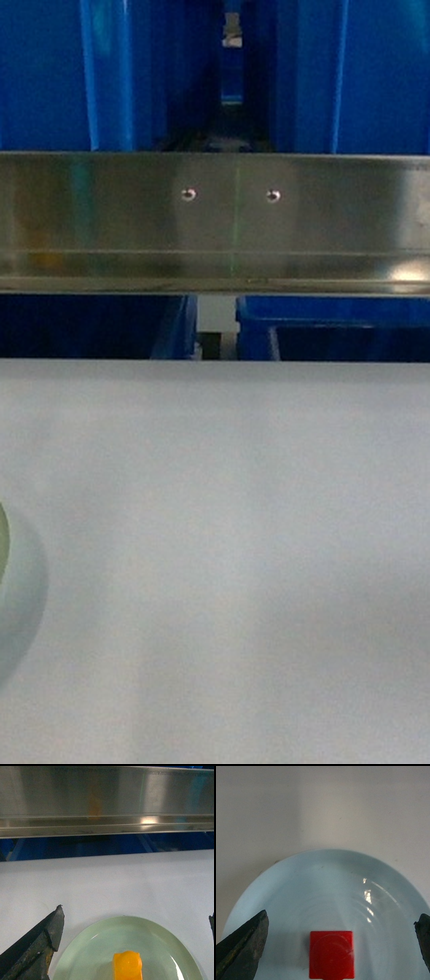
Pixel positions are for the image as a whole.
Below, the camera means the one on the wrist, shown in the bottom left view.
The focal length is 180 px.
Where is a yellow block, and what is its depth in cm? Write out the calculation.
Pixel: (127, 966)
Edges: (113, 965), (141, 965)
Size in the image = 141 - 113 = 28 px
Actual size ≈ 3.1 cm
Depth = focal length · actual size / size in the image = 180 · 3.1 / 28 = 19.9 cm
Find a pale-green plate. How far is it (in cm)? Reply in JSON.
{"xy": [85, 945], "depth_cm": 24.5}
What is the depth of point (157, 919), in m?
0.293
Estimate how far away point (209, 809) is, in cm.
30.6
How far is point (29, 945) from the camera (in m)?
0.073
